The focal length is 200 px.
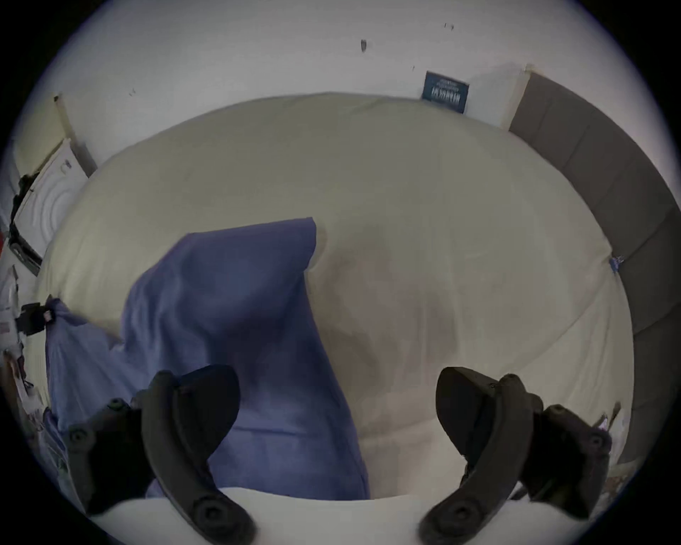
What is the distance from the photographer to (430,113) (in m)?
0.39

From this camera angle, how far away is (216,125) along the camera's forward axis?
0.35 meters

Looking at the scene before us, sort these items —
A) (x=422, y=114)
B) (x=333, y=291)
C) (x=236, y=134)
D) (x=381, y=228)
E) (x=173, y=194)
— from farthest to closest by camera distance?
(x=422, y=114) → (x=236, y=134) → (x=173, y=194) → (x=381, y=228) → (x=333, y=291)

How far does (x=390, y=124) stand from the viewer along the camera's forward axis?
0.31m

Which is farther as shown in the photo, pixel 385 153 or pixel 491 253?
pixel 385 153

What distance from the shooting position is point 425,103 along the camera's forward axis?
470 mm

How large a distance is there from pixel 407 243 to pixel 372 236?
1.18 inches

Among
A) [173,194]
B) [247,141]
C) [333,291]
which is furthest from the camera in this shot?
[247,141]

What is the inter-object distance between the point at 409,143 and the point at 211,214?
293 mm

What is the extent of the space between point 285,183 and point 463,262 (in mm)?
196

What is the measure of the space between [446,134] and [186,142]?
0.58 metres

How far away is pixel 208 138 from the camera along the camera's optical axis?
0.30 meters

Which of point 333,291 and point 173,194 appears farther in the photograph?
point 173,194

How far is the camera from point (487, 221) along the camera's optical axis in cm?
18.1

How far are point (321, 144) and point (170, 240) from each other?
234 mm

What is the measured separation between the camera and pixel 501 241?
0.551 ft

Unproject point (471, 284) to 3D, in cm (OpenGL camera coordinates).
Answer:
(10.9, -1.0, -14.5)

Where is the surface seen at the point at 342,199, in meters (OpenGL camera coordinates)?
(0.001, 0.072, -0.189)

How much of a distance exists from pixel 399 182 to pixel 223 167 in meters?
0.24

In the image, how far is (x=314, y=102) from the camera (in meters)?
0.40

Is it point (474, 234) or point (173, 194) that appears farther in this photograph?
point (173, 194)

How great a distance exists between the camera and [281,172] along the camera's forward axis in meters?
0.21

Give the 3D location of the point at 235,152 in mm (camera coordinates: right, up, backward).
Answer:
(-164, 187, -250)
